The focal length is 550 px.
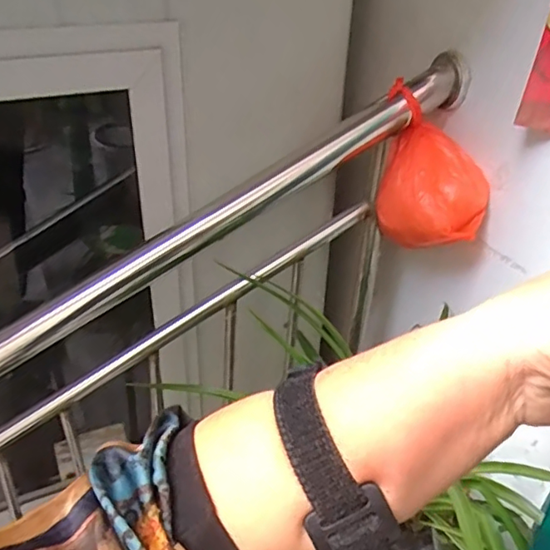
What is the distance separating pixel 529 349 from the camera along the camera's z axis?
8.35 inches

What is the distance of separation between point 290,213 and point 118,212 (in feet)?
1.056

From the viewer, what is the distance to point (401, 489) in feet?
0.744

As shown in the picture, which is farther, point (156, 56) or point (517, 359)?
point (156, 56)

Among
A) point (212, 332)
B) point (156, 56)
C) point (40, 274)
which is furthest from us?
point (40, 274)

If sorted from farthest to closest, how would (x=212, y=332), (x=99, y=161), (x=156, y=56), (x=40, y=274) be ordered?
(x=99, y=161) > (x=40, y=274) > (x=212, y=332) > (x=156, y=56)

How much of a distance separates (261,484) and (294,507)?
16 mm

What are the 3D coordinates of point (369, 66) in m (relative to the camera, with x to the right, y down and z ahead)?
(0.173, -0.382, 1.013)

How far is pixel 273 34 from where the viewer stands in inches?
34.80

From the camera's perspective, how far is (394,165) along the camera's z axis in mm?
880

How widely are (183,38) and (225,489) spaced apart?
2.376 ft

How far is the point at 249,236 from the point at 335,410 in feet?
2.515

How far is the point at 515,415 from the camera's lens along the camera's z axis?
9.05 inches

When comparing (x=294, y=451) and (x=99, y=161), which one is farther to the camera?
(x=99, y=161)

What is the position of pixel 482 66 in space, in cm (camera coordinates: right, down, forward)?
(30.9, -31.2, 82.3)

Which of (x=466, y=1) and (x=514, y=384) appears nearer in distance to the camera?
(x=514, y=384)

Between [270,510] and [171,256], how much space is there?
0.617m

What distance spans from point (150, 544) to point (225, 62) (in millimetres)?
783

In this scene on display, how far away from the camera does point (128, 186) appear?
973 mm

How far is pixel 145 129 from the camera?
32.73 inches

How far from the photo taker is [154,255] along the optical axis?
80.0 centimetres

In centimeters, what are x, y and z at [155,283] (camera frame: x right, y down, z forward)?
(-20.0, 1.4, 91.9)

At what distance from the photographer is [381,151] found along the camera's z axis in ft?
2.888
